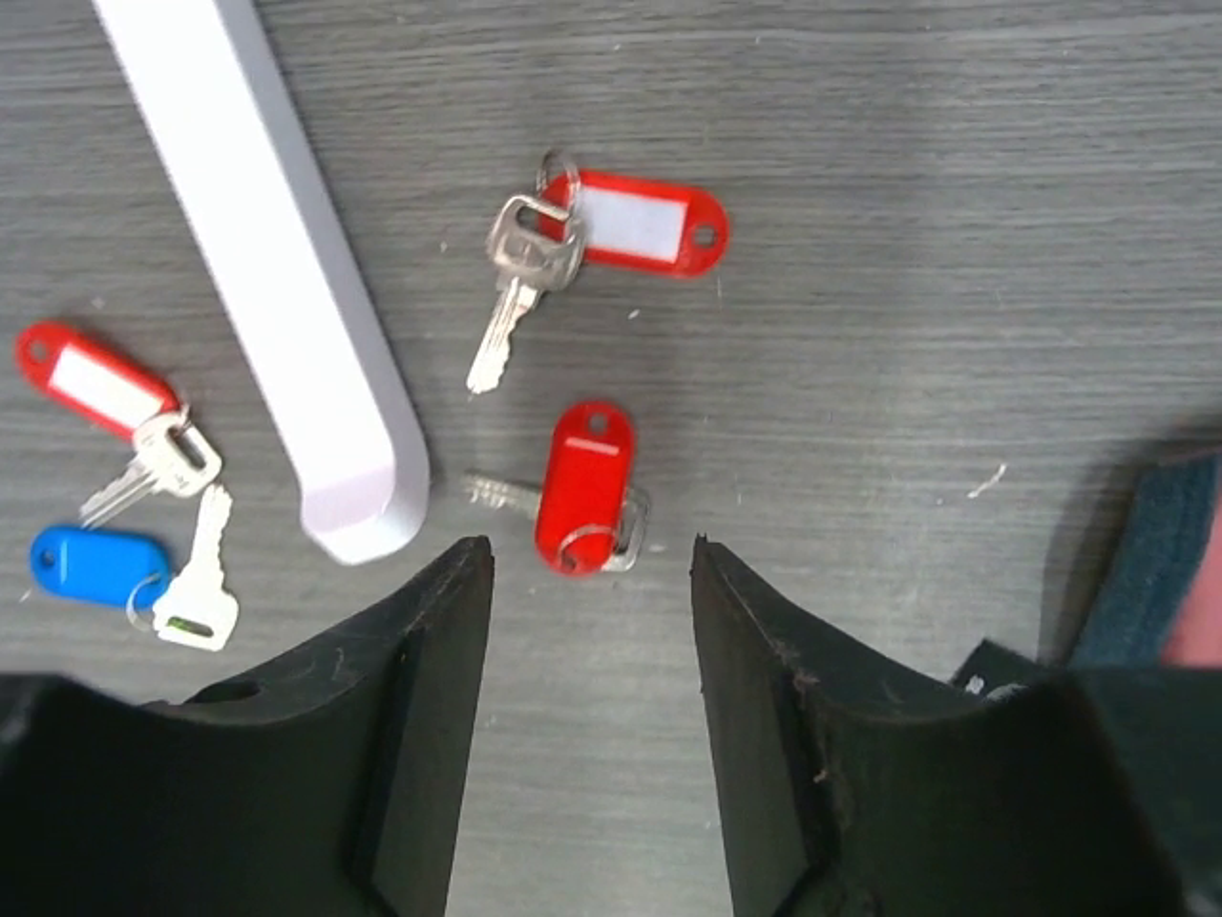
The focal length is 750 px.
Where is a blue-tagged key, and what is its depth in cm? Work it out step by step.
Location: (92, 566)
Endpoints: (94, 605), (104, 529)
Apparent size = √((104 − 94)² + (605 − 529)²) = 77 px
Physical size ≈ 2.4 cm
Depth = focal length × physical size ÷ apparent size = 750 × 2.4 ÷ 77 = 23.4 cm
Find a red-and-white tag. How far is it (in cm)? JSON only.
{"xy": [625, 218], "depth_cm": 18.6}
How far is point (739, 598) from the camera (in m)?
0.108
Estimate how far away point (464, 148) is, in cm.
19.1
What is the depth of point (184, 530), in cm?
22.4
